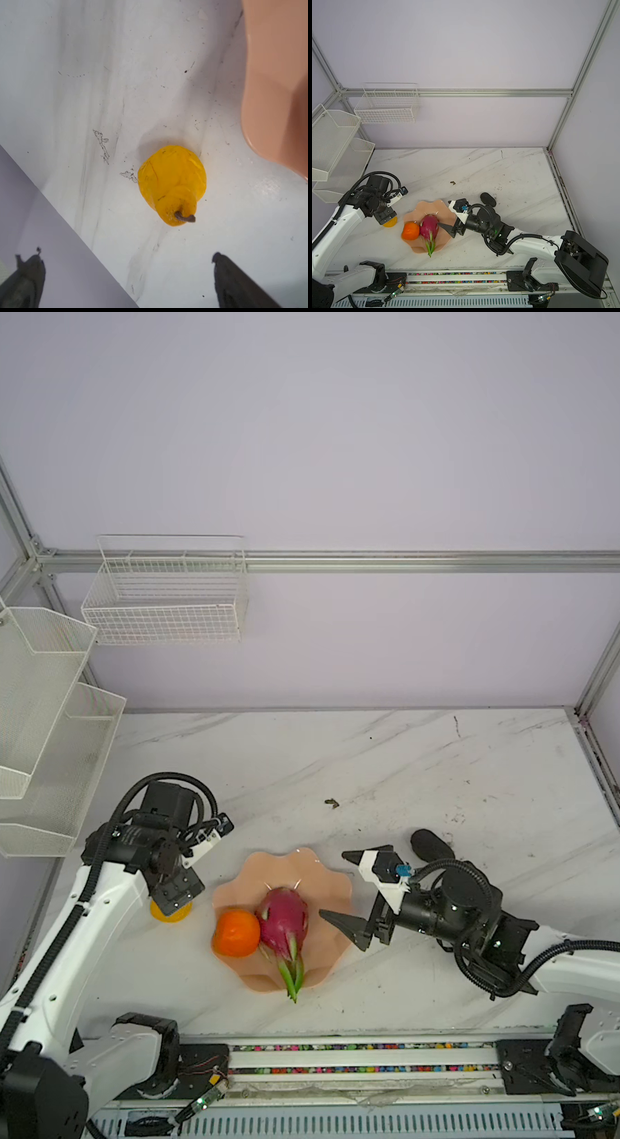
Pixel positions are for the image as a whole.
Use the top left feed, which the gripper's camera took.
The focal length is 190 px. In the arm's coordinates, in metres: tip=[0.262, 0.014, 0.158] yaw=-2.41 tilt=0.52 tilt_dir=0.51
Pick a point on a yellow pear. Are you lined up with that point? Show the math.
Yellow pear: pixel (172, 185)
Going straight down, the gripper lands at: (169, 202)
Error right in the picture: about -0.002 m
Error up in the picture: about 0.006 m
Picture right, in the arm's axes = (cos(yaw), sin(yaw)) = (cos(-2.41), sin(-2.41)) = (-0.744, -0.668)
Picture up, in the arm's axes = (-sin(yaw), cos(yaw)) = (0.668, -0.744)
Move = error right * picture right + error up * picture up = -0.002 * (-0.744, -0.668) + 0.006 * (0.668, -0.744) = (0.005, -0.003) m
Goal = tip + move = (0.262, 0.014) + (0.005, -0.003) = (0.267, 0.011) m
Length of the move = sqrt(0.005^2 + (-0.003)^2) = 0.006 m
Lined up (within 0.02 m)? 0.006 < 0.02, so yes
